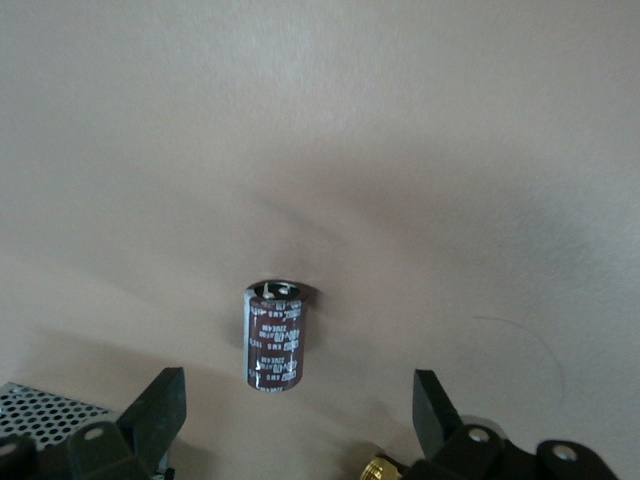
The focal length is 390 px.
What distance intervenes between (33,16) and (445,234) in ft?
0.70

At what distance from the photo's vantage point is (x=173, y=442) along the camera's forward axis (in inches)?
9.17

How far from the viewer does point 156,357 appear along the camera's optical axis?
0.22m

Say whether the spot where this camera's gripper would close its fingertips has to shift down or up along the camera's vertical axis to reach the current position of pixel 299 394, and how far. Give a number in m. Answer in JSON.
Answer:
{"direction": "down", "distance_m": 0.021}

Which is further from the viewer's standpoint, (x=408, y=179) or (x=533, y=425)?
(x=533, y=425)

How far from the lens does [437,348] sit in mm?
195

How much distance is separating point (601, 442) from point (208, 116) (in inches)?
10.03

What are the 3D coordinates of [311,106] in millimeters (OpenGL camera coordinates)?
(-5, 61, -172)

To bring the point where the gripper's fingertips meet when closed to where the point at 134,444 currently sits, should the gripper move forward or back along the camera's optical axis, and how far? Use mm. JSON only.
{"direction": "back", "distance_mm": 52}

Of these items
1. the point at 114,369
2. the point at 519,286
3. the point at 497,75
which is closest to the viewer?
the point at 497,75

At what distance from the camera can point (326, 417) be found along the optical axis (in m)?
0.21

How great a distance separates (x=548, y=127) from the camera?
0.533 ft

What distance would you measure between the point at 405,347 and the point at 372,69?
133mm

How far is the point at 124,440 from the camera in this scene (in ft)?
0.34

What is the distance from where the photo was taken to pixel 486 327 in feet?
0.62

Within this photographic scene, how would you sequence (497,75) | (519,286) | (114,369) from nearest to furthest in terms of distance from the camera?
(497,75) → (519,286) → (114,369)

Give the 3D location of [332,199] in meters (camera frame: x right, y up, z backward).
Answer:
(0.004, 0.021, -0.182)

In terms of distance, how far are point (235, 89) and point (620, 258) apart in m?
0.19

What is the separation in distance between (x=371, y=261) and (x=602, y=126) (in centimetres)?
11.3

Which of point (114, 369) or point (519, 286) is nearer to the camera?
point (519, 286)

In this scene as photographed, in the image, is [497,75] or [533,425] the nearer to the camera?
[497,75]

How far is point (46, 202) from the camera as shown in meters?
0.20

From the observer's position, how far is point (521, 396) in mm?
197

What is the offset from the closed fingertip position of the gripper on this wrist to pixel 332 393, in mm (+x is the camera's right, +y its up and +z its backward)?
(15, -19, -46)

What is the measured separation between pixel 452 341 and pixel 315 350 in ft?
0.23

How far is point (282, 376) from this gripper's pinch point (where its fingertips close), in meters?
0.02

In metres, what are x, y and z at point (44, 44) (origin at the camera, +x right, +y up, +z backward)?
(-0.129, 0.093, -0.179)
